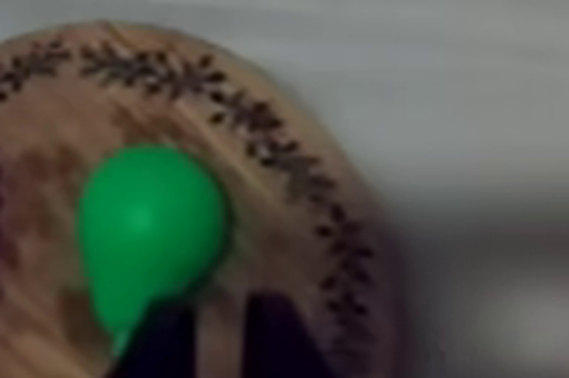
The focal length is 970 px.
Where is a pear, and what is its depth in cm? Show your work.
Pixel: (149, 226)
Edge pixels: (84, 280), (214, 176)
Apparent size = sqrt((214 - 84)^2 + (280 - 176)^2) = 166 px
Actual size ≈ 7.0 cm
Depth = focal length * actual size / apparent size = 970 * 7.0 / 166 = 40.9 cm
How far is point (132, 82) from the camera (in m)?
0.46
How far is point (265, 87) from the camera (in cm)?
43.8
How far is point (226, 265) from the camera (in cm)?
42.6
